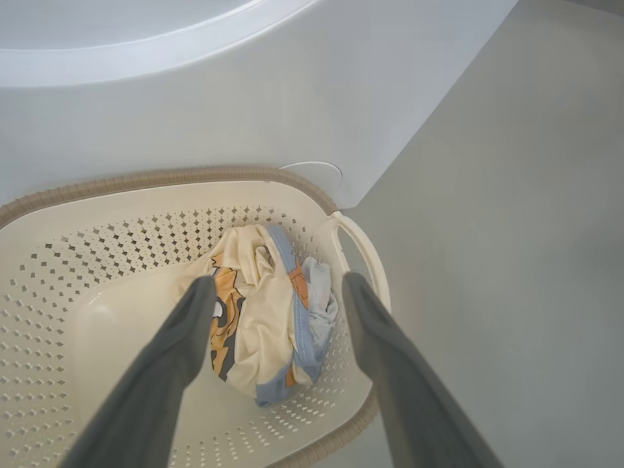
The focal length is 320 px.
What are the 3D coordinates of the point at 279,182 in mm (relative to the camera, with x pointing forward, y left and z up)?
(283, 29, 45)

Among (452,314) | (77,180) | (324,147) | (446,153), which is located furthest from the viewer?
(446,153)

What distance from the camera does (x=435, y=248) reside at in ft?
1.539

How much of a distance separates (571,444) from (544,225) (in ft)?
1.072

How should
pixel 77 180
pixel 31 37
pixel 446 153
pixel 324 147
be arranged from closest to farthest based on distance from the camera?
pixel 31 37, pixel 77 180, pixel 324 147, pixel 446 153

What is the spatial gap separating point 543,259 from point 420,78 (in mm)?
415

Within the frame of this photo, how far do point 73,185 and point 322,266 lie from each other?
21.3cm

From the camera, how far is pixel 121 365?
31.1 centimetres

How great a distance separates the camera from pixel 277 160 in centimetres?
28.9

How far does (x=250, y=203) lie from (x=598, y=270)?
1.922 feet

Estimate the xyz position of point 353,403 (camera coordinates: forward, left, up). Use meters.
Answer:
(0.237, -0.030, -0.125)

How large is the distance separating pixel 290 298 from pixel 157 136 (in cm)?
18.0

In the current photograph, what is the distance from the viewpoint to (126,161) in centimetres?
22.6

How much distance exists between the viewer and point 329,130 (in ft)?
0.901

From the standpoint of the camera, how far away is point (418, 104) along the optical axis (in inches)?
11.16

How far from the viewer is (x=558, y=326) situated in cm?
46.3

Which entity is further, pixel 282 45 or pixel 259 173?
pixel 259 173

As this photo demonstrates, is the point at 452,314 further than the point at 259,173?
Yes

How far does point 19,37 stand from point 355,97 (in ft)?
0.696

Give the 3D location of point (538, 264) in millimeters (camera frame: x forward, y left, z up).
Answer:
(509, -348, -47)

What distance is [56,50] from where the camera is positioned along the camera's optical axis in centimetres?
15.5

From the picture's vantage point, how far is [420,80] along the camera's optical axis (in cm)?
25.5
